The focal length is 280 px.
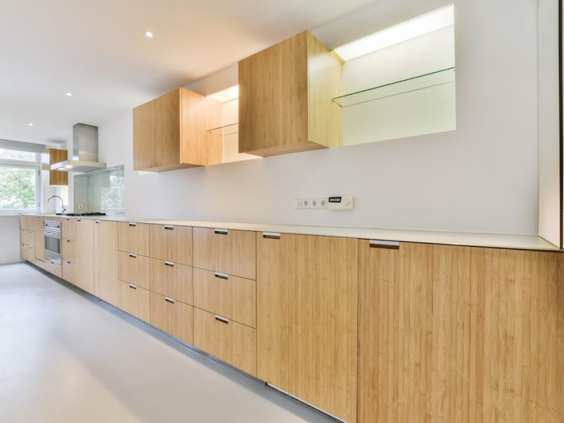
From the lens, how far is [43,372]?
1885 millimetres

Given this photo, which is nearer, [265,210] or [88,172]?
[265,210]

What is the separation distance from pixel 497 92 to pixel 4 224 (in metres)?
7.91

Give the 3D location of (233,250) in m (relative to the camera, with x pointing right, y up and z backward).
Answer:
(-0.34, -0.27, -1.91)

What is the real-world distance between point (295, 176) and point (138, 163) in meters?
2.01

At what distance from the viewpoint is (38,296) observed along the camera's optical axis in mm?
3526

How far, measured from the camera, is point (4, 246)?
17.9ft

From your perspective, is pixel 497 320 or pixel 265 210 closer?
pixel 497 320

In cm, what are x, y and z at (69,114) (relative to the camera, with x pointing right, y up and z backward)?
(-319, 146, -403)

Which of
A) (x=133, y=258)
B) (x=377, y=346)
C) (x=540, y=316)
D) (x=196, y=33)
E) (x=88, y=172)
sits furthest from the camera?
(x=88, y=172)

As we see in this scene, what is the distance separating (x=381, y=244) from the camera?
4.38 feet

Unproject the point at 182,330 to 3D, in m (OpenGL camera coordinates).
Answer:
(-0.82, -0.98, -2.26)

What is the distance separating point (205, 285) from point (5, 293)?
11.7 ft

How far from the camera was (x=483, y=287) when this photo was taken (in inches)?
44.6

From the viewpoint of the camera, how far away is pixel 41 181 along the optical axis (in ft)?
19.4

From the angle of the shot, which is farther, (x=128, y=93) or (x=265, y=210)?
(x=128, y=93)

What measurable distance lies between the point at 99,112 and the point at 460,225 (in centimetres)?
465

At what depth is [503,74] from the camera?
1530 mm

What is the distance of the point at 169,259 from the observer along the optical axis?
239 centimetres

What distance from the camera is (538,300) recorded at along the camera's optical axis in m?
1.05

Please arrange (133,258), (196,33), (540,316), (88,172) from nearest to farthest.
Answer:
(540,316) < (196,33) < (133,258) < (88,172)

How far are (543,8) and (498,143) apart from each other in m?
0.61

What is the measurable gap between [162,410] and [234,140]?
7.40ft
